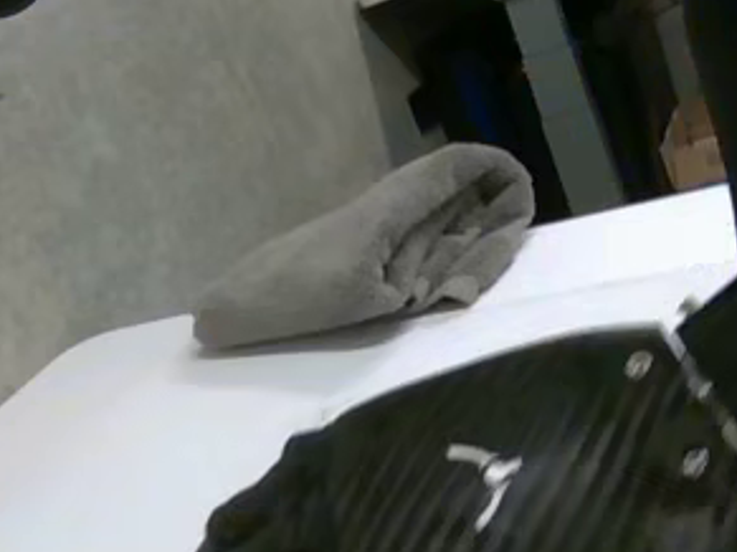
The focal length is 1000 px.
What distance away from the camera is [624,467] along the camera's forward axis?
0.232 meters

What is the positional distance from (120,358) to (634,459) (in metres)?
0.677

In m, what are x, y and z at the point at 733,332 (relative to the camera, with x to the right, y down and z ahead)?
(0.085, 0.013, 0.242)

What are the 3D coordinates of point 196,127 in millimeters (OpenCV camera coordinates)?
(-217, -186, 1233)

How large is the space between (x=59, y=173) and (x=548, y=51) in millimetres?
1001

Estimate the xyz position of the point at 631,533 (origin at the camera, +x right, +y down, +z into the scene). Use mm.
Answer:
(57, 56, 224)

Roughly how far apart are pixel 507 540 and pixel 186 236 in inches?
38.53

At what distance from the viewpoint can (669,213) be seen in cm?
68.0

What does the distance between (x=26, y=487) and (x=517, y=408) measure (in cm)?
51.2

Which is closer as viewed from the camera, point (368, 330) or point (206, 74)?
point (368, 330)

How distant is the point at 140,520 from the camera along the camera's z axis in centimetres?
55.7

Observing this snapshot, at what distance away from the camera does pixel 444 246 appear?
2.262 ft

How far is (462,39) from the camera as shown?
1.897 m

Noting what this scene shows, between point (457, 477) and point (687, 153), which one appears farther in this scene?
point (687, 153)

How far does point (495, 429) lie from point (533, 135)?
1.714m

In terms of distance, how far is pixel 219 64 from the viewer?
130.2cm

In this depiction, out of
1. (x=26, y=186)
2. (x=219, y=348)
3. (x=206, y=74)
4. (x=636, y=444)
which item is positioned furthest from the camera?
(x=206, y=74)

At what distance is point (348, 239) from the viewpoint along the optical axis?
675mm

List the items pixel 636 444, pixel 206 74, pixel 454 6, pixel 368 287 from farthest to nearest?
pixel 454 6 → pixel 206 74 → pixel 368 287 → pixel 636 444

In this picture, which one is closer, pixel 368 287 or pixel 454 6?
pixel 368 287

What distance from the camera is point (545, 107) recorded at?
69.65 inches

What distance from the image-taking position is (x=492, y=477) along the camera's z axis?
238mm

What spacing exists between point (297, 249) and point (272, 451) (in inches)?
7.19
